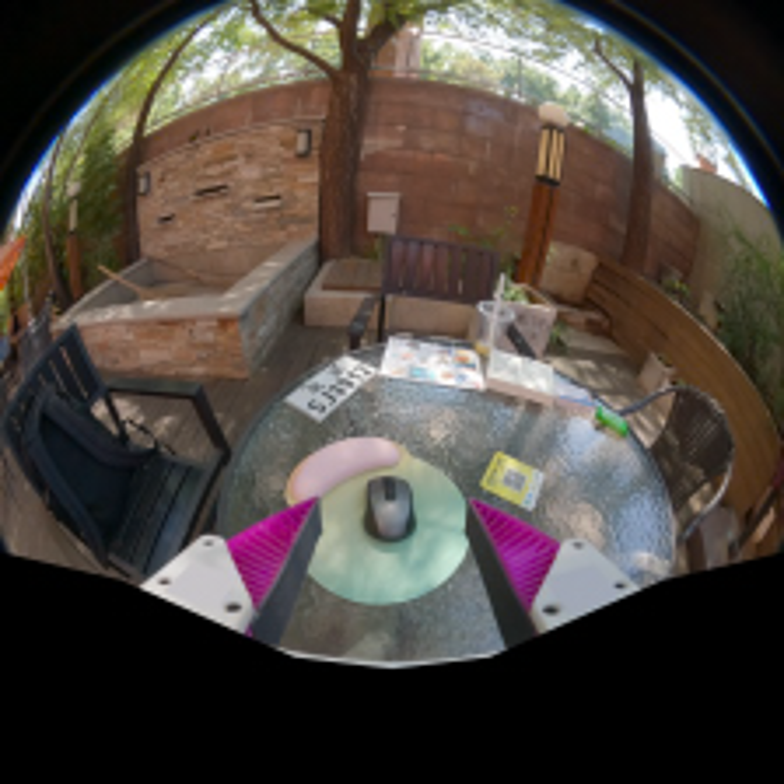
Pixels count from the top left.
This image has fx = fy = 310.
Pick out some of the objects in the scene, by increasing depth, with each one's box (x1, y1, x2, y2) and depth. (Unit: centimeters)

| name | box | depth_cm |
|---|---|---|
| green mouse pad | [308, 455, 469, 606] | 30.7 |
| gray computer mouse | [364, 476, 416, 542] | 33.0 |
| pink wrist rest | [287, 438, 402, 504] | 38.9 |
| green marker | [595, 406, 630, 438] | 53.2 |
| clear plastic cup | [476, 301, 514, 357] | 61.8 |
| magazine | [378, 336, 486, 392] | 64.8 |
| black chair | [346, 234, 500, 350] | 120.8 |

